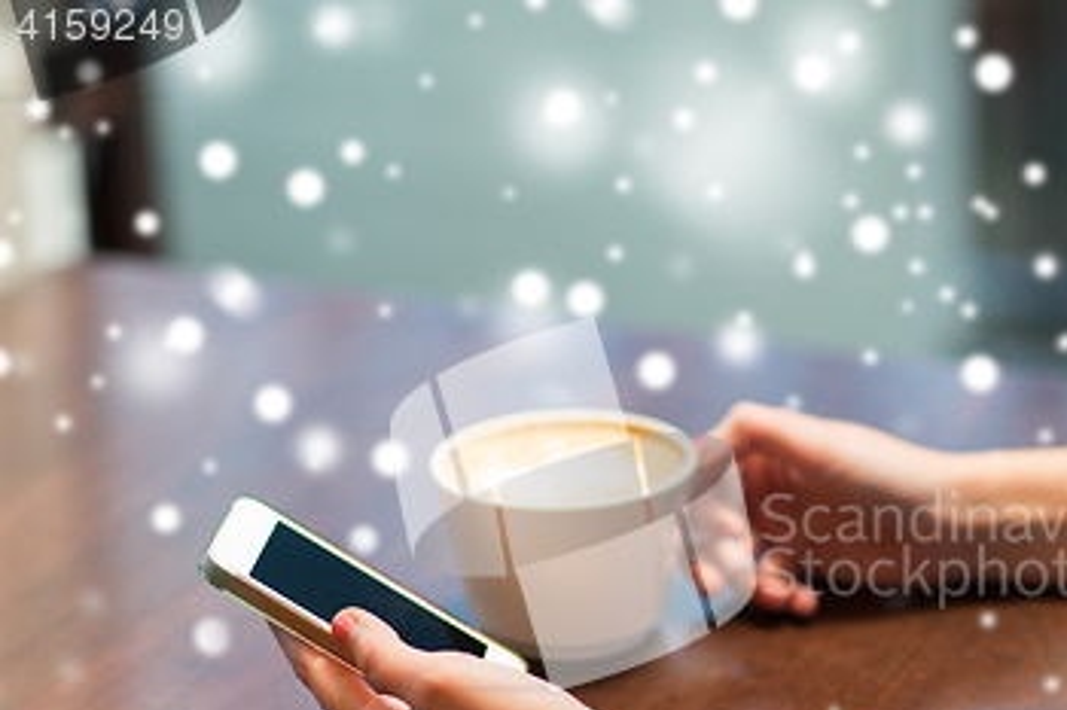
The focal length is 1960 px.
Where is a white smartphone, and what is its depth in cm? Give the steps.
Location: (324, 586)
Edges: (211, 540), (528, 668)
Apparent span = sqrt((528 - 211)^2 + (668 - 540)^2) = 342 px
Real span: about 11.3 cm
Distance = focal length * real span / apparent span = 1960 * 11.3 / 342 = 64.8 cm
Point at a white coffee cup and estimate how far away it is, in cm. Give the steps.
Location: (565, 525)
Edges: (525, 412), (611, 653)
Apparent span = sqrt((611 - 525)^2 + (653 - 412)^2) = 256 px
Real span: about 9.2 cm
Distance = focal length * real span / apparent span = 1960 * 9.2 / 256 = 70.4 cm
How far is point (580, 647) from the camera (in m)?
0.715
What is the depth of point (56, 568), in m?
0.782
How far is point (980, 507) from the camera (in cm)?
80.8
